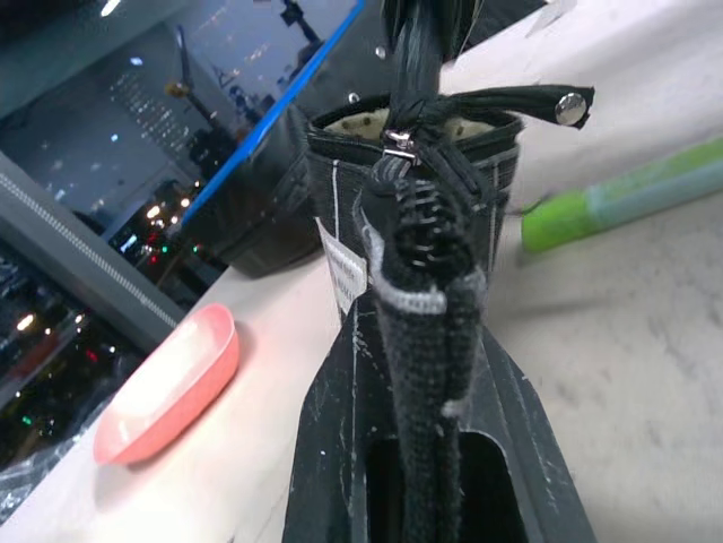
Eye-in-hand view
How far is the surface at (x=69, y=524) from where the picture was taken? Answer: About 0.385 meters.
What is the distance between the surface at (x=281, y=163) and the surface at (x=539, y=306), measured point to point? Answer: Around 0.285 meters.
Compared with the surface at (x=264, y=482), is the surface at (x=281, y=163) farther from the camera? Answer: Yes
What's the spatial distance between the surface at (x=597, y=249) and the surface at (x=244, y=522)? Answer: About 0.226 meters.
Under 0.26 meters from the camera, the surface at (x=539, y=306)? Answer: Yes
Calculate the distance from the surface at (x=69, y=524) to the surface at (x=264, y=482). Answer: Best guess: 0.261 meters.
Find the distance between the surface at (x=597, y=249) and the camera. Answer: 0.209 meters from the camera.
